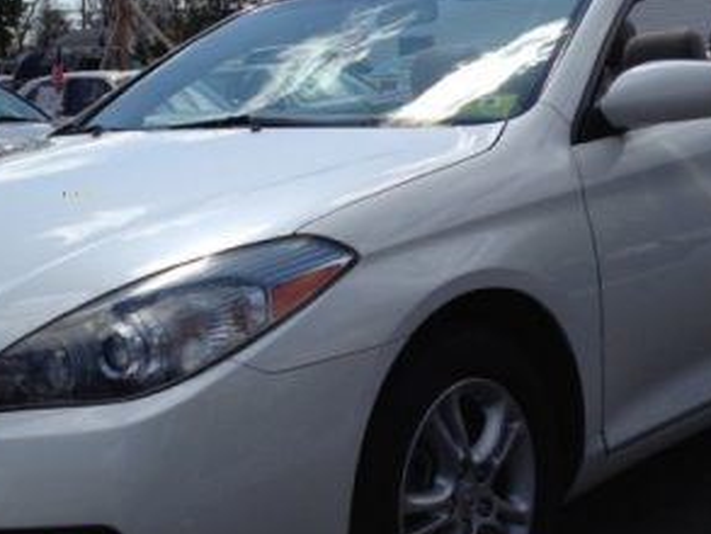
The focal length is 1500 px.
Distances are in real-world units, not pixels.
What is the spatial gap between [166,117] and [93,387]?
170cm

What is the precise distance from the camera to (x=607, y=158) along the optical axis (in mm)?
3540

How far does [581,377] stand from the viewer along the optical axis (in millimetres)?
3364

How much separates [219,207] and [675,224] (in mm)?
1257

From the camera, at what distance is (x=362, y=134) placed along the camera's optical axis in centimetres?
347

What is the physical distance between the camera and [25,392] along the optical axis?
8.52 feet

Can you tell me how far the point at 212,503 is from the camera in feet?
8.43

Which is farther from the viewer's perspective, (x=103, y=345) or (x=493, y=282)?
(x=493, y=282)

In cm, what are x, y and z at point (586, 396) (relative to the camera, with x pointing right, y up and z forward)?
(52, -29, 339)

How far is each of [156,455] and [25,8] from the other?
226 feet

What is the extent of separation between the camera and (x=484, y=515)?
3145mm

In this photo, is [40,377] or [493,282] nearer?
[40,377]

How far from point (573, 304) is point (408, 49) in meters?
0.96

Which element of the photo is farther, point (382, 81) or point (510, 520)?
point (382, 81)

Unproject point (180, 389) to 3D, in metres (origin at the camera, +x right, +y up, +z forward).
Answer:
(-0.30, -0.21, 2.56)

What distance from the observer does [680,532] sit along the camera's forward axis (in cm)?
396

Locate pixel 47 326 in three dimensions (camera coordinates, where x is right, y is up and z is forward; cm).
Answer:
(-54, -10, 264)

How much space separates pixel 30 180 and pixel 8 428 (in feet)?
3.45

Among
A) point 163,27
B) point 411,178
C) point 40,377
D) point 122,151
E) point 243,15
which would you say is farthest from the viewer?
point 163,27

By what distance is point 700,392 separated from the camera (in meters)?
3.79

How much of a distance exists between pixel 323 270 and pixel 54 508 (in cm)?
66

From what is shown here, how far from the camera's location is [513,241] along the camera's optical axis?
3173mm

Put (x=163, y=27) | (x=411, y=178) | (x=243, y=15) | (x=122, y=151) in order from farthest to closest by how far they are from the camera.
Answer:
1. (x=163, y=27)
2. (x=243, y=15)
3. (x=122, y=151)
4. (x=411, y=178)
